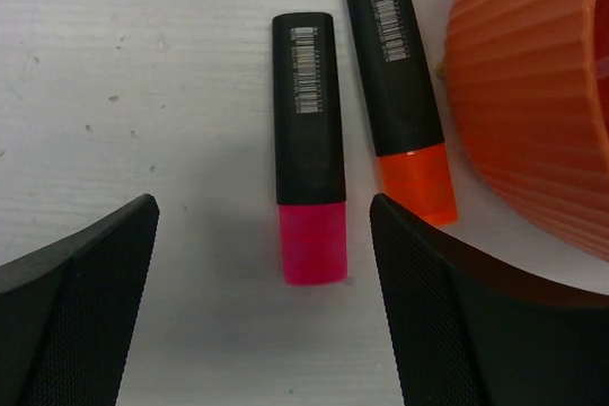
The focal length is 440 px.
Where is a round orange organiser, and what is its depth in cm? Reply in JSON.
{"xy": [541, 45], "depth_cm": 10.0}
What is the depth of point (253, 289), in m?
0.18
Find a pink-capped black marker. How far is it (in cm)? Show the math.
Position in the image: (309, 132)
Edge pixels: (305, 14), (314, 283)
Size in the image = √((314 - 305)² + (283 - 14)²) = 269 px
Actual size ≈ 10.3 cm
Distance from the camera = focal length × actual size / size in the image = 440 × 10.3 / 269 = 16.8 cm
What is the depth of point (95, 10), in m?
0.17
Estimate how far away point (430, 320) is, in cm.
9.3
